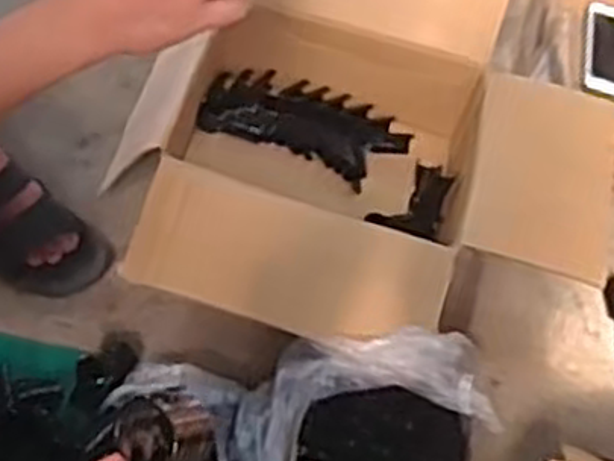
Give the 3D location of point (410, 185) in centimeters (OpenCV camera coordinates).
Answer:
(11.5, -5.3, 122.4)

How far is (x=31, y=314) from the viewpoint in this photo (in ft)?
3.456

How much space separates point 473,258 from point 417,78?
22.1cm

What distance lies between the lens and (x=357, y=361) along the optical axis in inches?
38.36

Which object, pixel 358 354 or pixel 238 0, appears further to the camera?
pixel 358 354

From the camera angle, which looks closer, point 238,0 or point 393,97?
point 238,0

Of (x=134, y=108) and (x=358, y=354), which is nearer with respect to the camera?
(x=358, y=354)

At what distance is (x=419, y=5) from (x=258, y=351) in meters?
0.451

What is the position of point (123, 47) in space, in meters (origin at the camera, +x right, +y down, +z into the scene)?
(-0.133, -0.134, 0.729)

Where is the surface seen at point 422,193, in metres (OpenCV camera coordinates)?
(0.128, -0.044, 1.223)

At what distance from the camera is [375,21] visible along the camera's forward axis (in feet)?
4.050

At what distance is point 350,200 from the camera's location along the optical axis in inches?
48.15

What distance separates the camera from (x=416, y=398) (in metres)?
1.021

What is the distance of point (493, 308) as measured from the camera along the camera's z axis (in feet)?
3.912

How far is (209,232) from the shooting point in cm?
101.8

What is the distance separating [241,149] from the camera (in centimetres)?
123.1

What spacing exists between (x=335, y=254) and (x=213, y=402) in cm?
18.9

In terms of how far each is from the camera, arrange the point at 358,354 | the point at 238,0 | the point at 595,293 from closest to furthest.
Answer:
the point at 238,0
the point at 358,354
the point at 595,293

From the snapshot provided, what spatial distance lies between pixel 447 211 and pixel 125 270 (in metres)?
0.386

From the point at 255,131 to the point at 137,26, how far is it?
50.4cm

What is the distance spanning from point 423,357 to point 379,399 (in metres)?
0.079

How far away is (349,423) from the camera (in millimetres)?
1011

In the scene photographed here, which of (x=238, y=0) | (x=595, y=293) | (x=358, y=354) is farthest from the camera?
(x=595, y=293)
